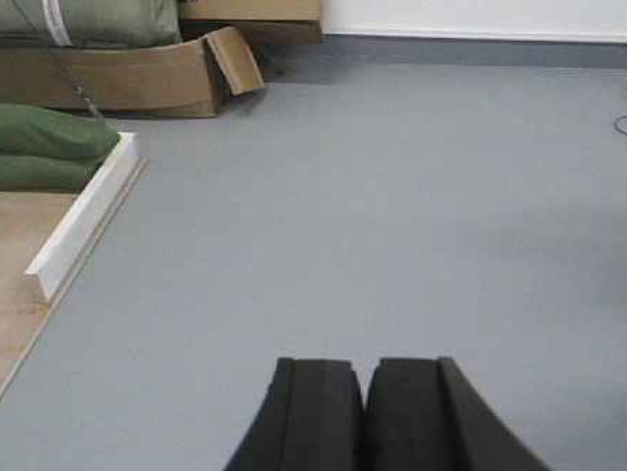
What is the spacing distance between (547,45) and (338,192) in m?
1.23

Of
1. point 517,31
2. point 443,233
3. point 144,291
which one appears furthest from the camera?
point 517,31

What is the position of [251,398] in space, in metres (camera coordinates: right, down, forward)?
(-0.115, 0.304, 1.325)

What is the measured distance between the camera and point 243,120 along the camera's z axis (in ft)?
7.62

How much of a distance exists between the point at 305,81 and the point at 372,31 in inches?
13.42

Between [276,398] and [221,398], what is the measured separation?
1249 mm

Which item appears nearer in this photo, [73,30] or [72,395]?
[72,395]

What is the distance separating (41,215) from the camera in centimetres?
183.9

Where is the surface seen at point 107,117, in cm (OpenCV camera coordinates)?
(-67.1, -38.7, 235.5)

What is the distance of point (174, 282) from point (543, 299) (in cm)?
83.2

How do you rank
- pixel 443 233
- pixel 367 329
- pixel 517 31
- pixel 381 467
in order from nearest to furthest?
1. pixel 381 467
2. pixel 367 329
3. pixel 443 233
4. pixel 517 31

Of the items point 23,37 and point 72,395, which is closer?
point 72,395

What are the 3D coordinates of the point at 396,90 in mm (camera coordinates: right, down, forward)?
(299, -523, 2509)

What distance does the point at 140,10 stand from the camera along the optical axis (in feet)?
6.98

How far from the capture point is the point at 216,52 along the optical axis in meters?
2.24

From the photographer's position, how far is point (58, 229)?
1.64 meters

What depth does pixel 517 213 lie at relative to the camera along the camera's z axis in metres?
1.83

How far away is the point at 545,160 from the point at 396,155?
1.478 ft

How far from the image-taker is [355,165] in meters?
2.06

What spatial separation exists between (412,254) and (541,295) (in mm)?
320

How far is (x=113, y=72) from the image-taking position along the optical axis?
221.8 cm

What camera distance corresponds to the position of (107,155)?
75.61 inches

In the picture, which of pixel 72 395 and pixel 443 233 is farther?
pixel 443 233
